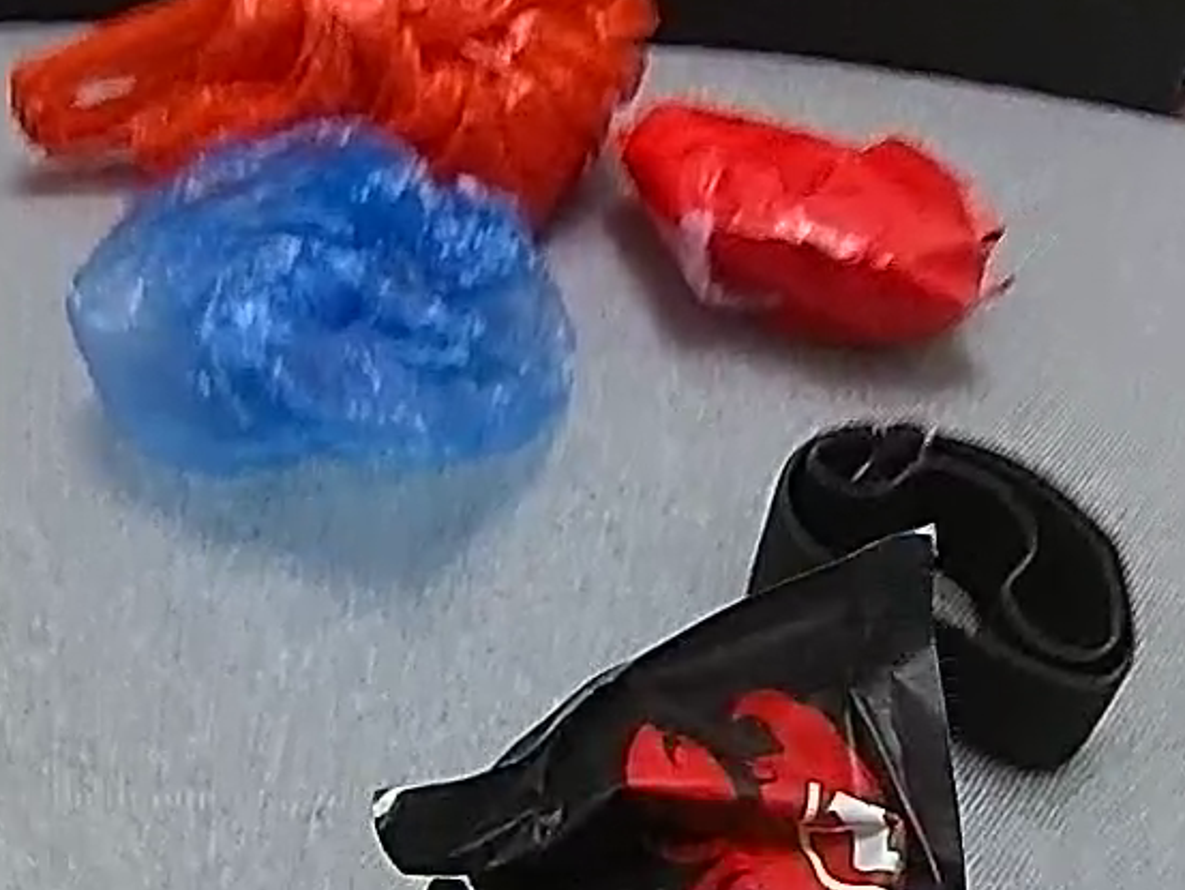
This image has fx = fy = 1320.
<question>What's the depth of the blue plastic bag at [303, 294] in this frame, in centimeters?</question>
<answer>21.8</answer>
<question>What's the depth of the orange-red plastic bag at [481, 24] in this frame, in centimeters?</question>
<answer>24.8</answer>
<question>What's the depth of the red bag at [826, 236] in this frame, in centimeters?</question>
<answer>24.4</answer>
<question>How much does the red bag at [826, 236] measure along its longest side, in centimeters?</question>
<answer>7.1</answer>
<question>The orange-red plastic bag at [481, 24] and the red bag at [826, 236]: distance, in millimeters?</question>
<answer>83</answer>
